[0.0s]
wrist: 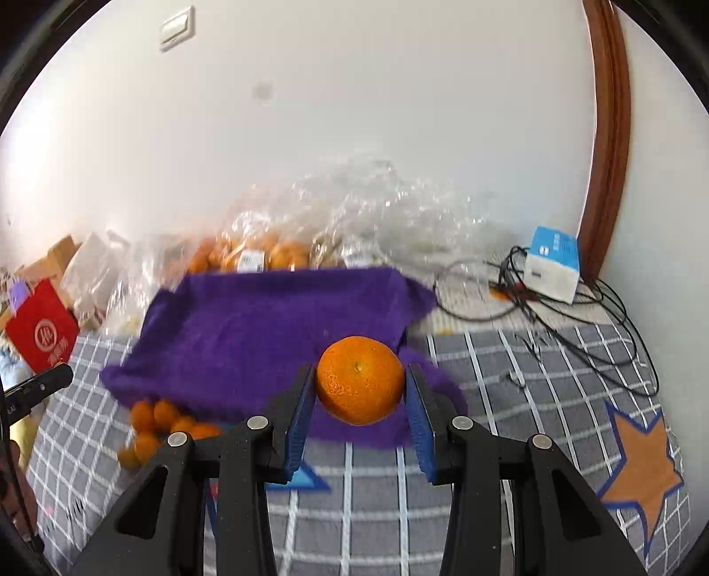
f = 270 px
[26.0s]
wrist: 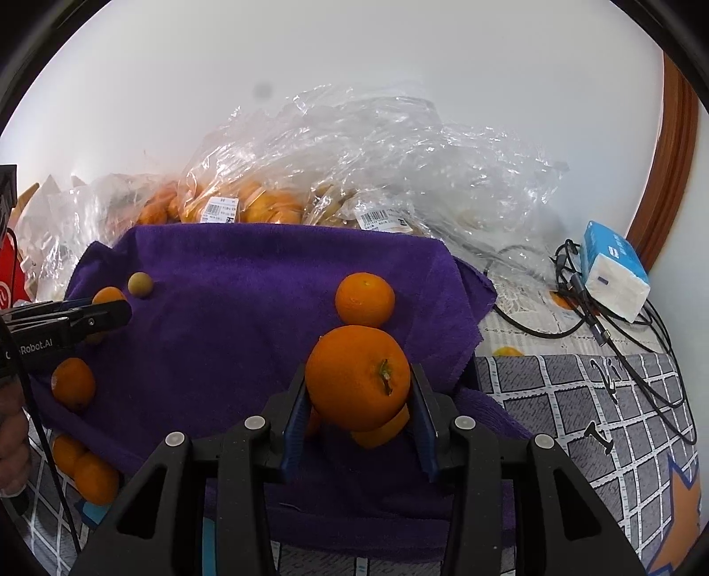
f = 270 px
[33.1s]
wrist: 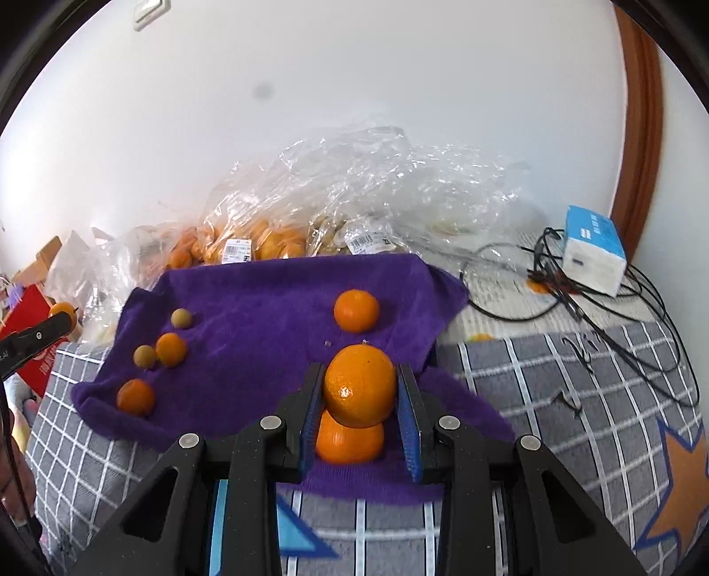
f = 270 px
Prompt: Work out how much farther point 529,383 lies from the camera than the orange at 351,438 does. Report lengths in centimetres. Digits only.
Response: 4.1

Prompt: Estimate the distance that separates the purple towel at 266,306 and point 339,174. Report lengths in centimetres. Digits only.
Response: 19.4

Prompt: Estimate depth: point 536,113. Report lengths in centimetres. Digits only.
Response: 26.0

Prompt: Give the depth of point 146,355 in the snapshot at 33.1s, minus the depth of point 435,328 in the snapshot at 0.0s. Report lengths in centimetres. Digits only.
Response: -10.0

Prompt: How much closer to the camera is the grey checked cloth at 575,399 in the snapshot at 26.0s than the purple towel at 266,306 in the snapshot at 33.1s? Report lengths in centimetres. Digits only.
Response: 13.9

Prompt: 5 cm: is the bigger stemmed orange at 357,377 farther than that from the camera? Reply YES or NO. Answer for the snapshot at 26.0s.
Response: YES

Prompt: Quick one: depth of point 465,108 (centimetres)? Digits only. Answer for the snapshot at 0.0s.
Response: 33.2

